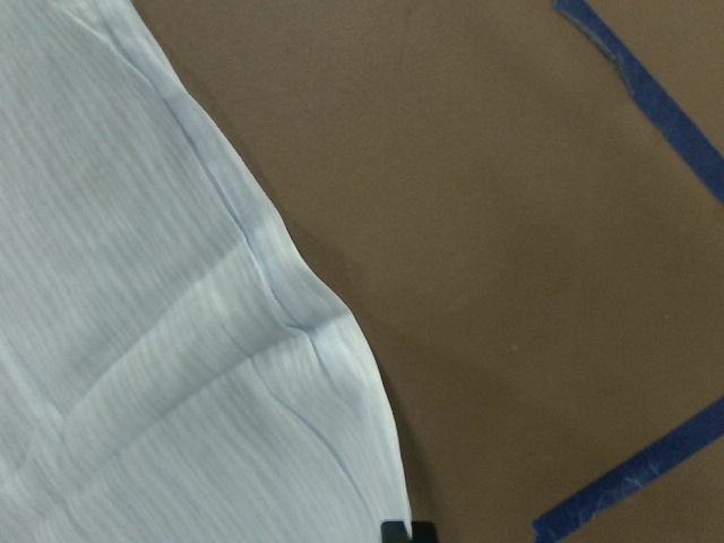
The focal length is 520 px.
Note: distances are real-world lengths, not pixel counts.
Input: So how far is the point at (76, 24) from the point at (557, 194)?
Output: The point at (76, 24) and the point at (557, 194) sit about 0.203 metres from each other.
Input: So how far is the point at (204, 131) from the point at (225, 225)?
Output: The point at (204, 131) and the point at (225, 225) sit about 0.038 metres from each other.
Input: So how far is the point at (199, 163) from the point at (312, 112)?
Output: The point at (199, 163) and the point at (312, 112) sit about 0.049 metres from each other.
